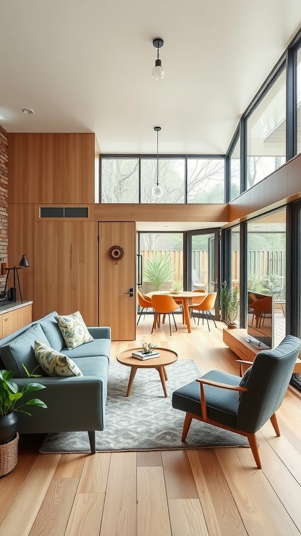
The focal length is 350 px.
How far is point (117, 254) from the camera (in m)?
5.938
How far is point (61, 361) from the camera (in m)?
2.582
